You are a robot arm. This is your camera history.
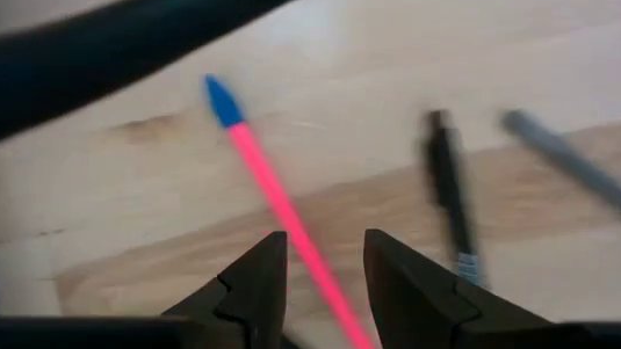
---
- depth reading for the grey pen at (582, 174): 17.5 centimetres
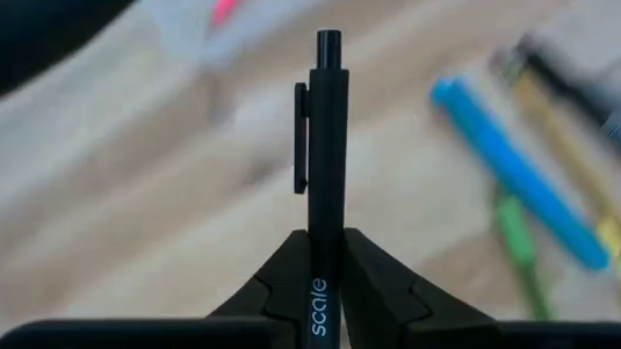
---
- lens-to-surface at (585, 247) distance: 20.9 centimetres
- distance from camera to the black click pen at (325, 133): 9.6 centimetres
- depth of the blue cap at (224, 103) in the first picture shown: 17.1 centimetres
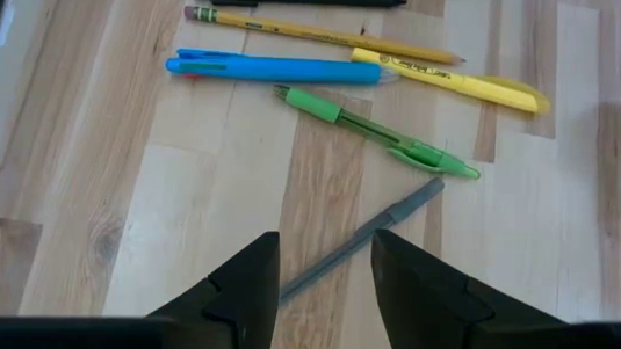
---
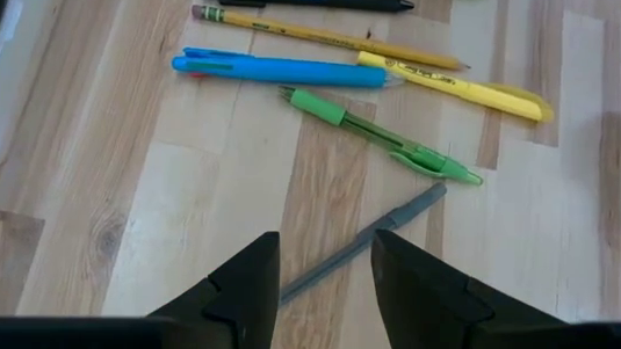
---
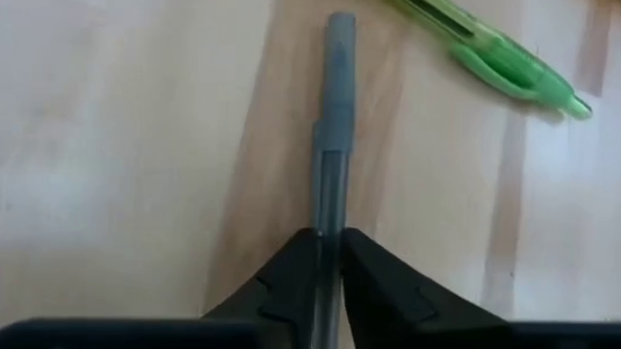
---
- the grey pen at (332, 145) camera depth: 8.4 centimetres
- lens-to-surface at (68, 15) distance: 7.1 centimetres
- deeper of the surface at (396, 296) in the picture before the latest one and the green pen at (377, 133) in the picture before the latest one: the green pen at (377, 133) in the picture before the latest one
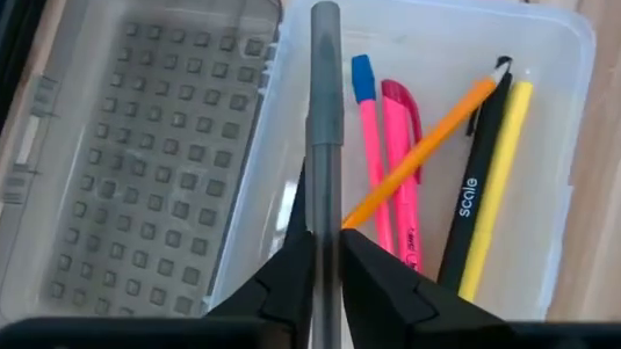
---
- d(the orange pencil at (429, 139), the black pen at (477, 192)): 3.2 centimetres
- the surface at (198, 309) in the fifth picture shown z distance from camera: 7.8 centimetres
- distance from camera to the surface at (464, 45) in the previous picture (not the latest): 9.3 centimetres
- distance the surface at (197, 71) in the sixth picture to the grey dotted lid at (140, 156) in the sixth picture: 6.1 centimetres
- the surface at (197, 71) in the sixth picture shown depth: 22.3 centimetres
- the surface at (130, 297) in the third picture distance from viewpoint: 20.4 centimetres
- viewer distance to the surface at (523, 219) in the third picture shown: 24.9 centimetres
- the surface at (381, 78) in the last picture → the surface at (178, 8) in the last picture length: 13.2 centimetres
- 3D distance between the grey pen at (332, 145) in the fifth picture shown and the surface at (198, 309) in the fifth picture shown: 4.5 centimetres
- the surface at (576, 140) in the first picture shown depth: 17.5 centimetres
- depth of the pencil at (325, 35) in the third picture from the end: 25.3 centimetres
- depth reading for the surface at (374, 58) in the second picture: 23.3 centimetres
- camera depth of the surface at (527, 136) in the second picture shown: 22.5 centimetres
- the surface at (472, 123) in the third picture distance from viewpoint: 25.9 centimetres
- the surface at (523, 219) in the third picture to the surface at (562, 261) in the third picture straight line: 3.7 centimetres
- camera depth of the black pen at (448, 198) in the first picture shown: 17.3 centimetres
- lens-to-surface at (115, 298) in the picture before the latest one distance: 7.6 centimetres
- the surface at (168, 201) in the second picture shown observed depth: 23.2 centimetres
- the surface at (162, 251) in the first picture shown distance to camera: 17.6 centimetres
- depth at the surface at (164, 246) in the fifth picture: 7.7 centimetres
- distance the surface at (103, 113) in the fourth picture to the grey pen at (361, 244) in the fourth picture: 17.6 centimetres
